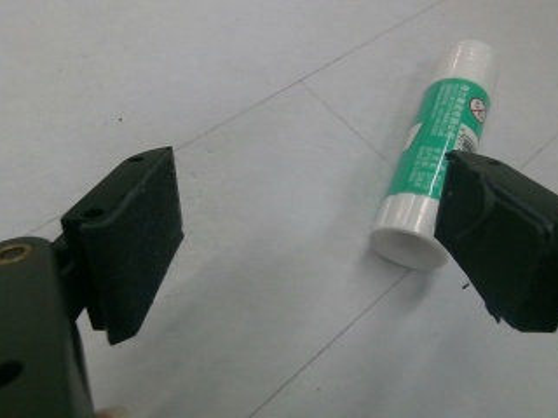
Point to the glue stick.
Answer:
(438, 157)

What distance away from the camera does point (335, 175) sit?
148 millimetres

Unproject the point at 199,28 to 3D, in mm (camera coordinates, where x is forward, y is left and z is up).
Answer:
(184, 39, 88)

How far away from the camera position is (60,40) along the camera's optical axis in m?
0.18

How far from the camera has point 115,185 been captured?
3.24 inches

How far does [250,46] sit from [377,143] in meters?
0.08

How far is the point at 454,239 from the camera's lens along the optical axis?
9.2cm

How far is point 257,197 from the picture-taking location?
0.14m

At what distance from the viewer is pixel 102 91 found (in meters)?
0.16

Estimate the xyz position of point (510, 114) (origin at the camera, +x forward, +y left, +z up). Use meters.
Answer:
(0.167, -0.103, 0.043)

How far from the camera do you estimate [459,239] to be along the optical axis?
0.296ft

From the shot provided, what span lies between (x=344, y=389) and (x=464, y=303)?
50mm

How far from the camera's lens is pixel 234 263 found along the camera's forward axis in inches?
5.07

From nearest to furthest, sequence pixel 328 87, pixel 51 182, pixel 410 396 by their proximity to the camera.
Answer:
pixel 410 396
pixel 51 182
pixel 328 87

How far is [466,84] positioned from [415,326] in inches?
3.51

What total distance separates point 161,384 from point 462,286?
0.10 meters

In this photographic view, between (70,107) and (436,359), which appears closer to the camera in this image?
(436,359)

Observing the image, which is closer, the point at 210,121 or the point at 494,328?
the point at 494,328
